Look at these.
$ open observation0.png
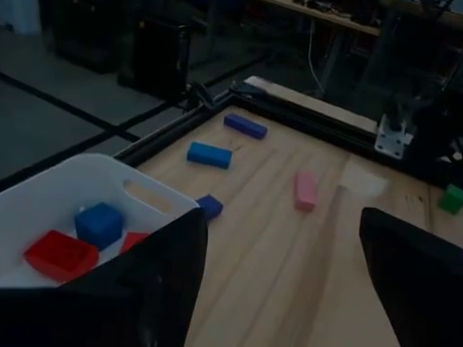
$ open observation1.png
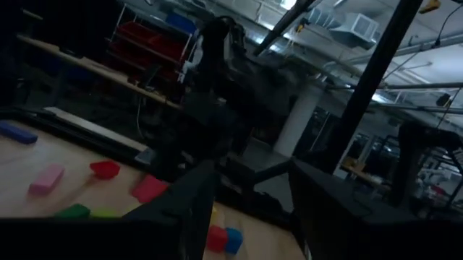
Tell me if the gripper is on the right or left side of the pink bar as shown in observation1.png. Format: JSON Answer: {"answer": "right"}
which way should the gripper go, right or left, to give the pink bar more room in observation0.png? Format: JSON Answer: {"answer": "left"}
